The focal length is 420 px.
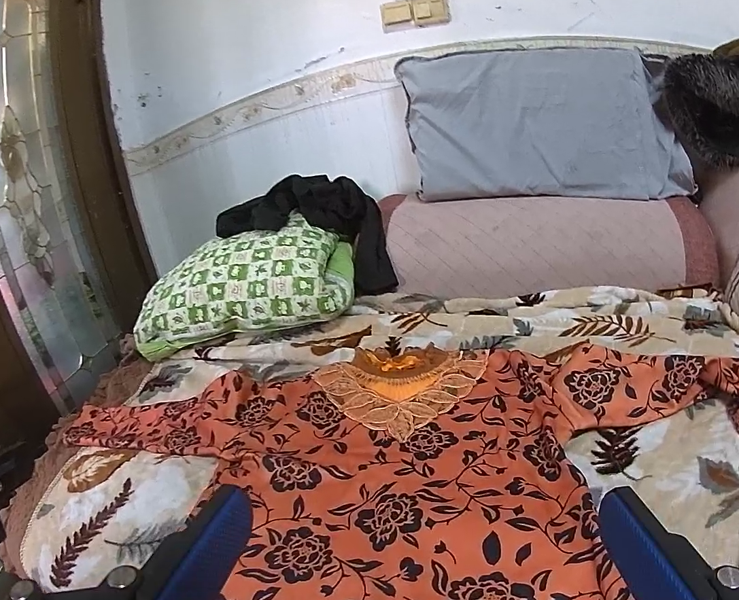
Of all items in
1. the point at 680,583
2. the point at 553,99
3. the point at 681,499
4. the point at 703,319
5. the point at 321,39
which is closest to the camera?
the point at 680,583

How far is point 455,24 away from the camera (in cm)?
86.2

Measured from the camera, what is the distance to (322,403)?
582 mm

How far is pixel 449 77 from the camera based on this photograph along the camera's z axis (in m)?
0.844

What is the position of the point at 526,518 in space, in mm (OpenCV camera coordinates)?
(145, 203, 330)

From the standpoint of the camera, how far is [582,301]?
0.705 meters

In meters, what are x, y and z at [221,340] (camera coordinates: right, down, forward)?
(-0.317, 0.079, 0.851)

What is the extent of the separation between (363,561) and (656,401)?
0.409 meters

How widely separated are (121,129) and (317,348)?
44.26 inches

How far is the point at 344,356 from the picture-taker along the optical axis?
69.5 cm

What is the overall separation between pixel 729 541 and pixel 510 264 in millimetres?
625

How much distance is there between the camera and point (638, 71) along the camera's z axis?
690mm

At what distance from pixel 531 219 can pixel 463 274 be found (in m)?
0.180

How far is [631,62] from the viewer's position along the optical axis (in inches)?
27.22

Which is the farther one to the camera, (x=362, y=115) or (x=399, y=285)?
(x=362, y=115)

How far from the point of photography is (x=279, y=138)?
111.9cm

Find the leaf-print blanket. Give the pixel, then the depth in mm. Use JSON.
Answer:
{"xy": [721, 470], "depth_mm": 309}

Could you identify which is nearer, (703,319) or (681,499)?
(681,499)
